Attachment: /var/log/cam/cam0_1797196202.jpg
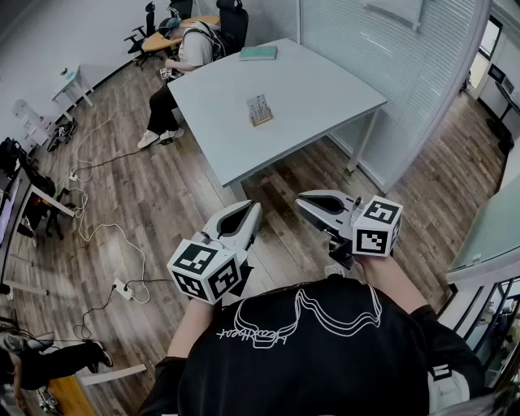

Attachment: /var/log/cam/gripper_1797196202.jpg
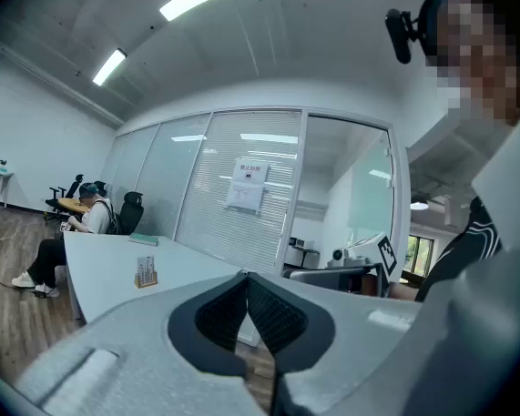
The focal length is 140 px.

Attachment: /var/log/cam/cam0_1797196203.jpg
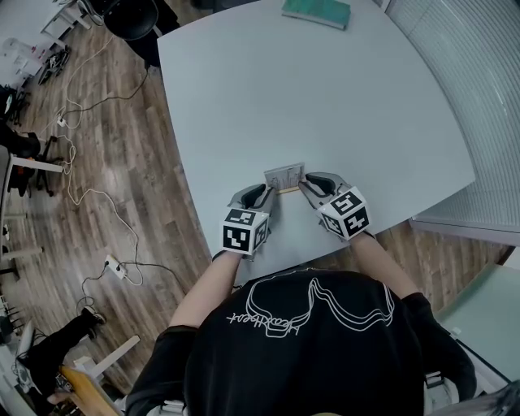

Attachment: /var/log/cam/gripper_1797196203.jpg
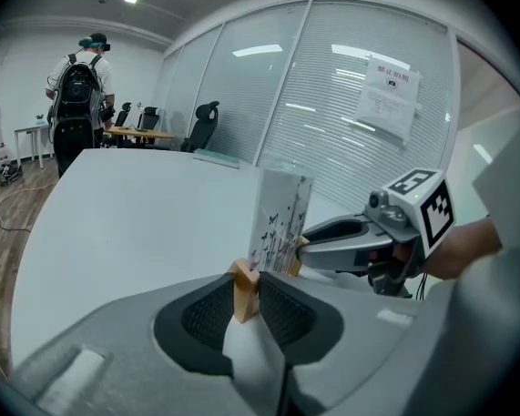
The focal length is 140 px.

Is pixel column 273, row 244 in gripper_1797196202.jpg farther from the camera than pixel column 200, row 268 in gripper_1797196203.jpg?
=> yes
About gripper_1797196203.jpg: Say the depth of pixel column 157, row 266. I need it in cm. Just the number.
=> 14.1
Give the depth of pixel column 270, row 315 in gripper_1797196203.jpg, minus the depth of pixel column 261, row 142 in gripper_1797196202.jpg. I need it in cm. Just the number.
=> -122.9
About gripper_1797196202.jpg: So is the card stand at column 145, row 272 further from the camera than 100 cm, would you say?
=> no
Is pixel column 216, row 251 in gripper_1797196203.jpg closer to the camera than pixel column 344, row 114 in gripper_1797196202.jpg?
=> yes
